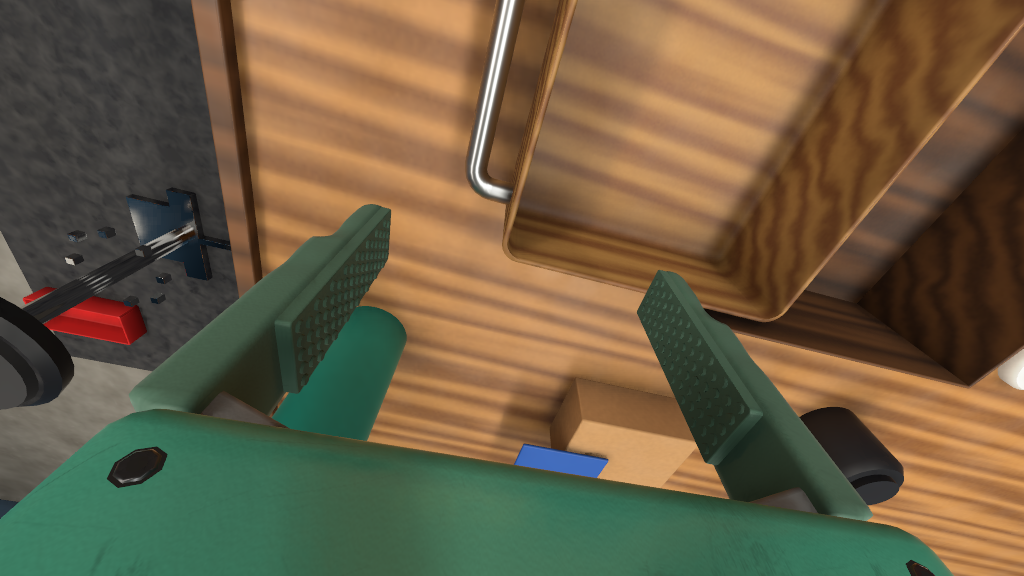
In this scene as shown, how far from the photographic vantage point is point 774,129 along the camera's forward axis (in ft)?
0.72

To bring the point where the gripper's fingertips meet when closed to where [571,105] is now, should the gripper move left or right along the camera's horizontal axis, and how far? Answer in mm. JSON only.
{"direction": "right", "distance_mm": 30}

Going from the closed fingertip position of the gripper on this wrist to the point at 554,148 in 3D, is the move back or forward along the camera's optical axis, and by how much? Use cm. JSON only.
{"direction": "forward", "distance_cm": 8.2}

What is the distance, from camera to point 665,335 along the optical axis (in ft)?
0.43

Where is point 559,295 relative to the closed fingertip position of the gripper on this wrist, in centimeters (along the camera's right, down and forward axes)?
(3.4, 1.5, 15.4)

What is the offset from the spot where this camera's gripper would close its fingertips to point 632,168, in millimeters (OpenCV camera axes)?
(72, -67, 88)

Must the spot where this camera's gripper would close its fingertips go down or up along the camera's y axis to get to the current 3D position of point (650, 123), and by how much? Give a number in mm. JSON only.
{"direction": "up", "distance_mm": 89}

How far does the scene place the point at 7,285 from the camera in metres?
1.57

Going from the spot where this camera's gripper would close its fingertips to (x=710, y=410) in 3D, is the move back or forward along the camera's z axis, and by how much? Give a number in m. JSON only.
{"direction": "back", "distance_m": 0.045}

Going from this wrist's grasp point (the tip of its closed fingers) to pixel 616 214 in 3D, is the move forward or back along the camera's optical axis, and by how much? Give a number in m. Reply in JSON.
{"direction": "forward", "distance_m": 0.104}

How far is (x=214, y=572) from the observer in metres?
0.03

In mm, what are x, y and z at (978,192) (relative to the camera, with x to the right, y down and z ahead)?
(303, -62, 238)

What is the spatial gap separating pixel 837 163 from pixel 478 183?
0.19 metres

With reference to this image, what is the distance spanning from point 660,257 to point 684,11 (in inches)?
5.32

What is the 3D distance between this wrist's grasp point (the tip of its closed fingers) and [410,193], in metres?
0.14

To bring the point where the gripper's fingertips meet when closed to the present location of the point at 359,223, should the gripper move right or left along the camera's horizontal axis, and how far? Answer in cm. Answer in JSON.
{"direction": "left", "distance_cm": 5.4}

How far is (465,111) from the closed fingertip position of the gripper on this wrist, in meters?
0.13

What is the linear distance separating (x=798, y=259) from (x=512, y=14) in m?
0.19

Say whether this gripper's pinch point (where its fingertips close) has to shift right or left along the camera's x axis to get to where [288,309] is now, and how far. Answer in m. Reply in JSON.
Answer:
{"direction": "left", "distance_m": 0.053}

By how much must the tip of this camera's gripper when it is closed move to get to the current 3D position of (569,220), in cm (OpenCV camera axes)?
(3.5, -3.7, 10.6)
